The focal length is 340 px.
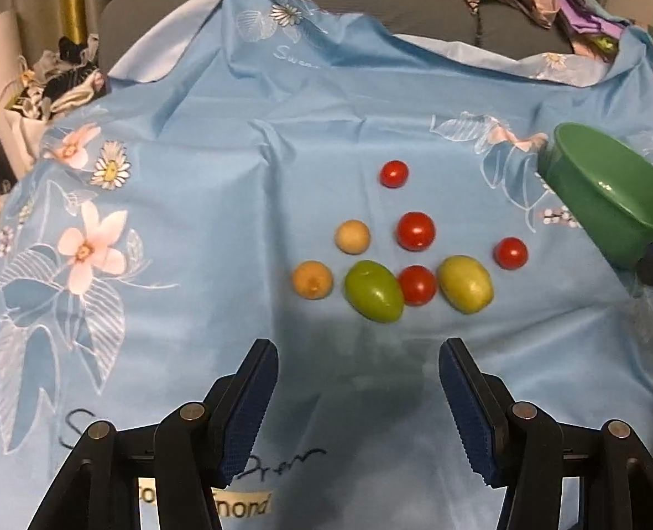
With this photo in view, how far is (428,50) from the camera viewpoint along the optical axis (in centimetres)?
52.2

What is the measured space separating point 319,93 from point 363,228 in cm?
22.0

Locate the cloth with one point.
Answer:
(198, 188)

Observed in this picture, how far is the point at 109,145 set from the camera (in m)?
0.30

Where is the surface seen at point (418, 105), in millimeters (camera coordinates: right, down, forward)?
(126, -225, 428)

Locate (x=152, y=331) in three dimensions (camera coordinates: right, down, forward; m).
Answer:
(-0.116, 0.044, 0.203)

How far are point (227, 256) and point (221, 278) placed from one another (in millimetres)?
19

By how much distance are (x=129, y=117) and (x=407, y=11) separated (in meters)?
0.52

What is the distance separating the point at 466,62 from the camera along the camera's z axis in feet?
1.76

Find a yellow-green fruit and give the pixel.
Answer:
(465,283)

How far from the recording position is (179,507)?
47mm

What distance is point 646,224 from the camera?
19.4 cm

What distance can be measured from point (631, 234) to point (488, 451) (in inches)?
11.20

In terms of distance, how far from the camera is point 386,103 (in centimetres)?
41.7

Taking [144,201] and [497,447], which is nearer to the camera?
[497,447]

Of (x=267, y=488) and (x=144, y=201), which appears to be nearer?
(x=267, y=488)

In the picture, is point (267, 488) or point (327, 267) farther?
point (327, 267)

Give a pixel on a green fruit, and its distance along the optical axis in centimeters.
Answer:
(372,290), 20.7 centimeters

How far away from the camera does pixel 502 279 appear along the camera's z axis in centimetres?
24.7

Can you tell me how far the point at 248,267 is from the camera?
0.740ft
